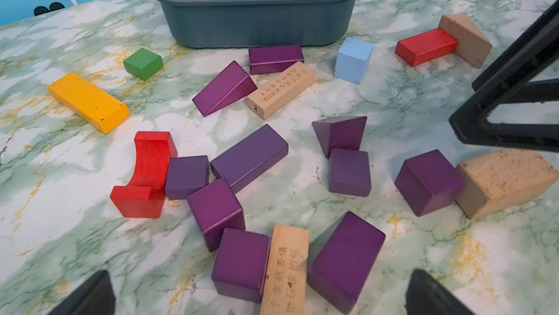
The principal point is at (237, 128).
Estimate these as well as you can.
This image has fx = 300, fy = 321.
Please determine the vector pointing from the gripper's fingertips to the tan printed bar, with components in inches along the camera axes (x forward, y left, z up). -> (3.2, -0.6, -2.0)
